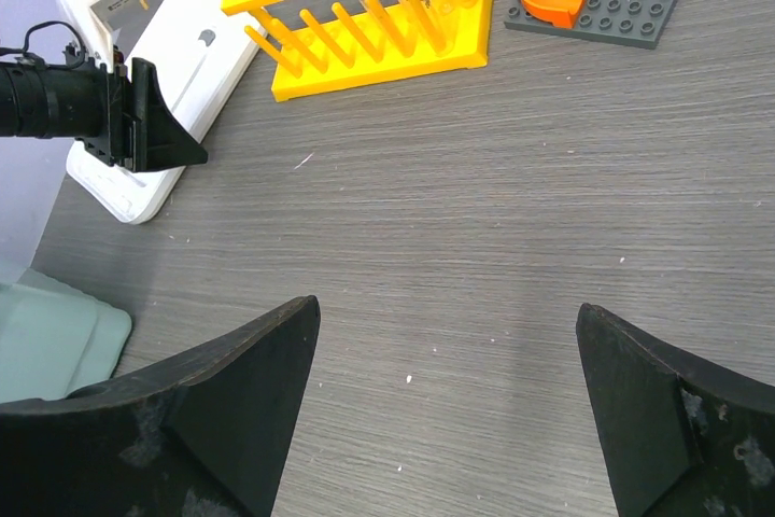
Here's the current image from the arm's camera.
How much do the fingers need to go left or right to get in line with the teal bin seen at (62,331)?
It comes to 35.2 cm to the left.
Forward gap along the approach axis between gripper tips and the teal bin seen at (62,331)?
13.3 cm more.
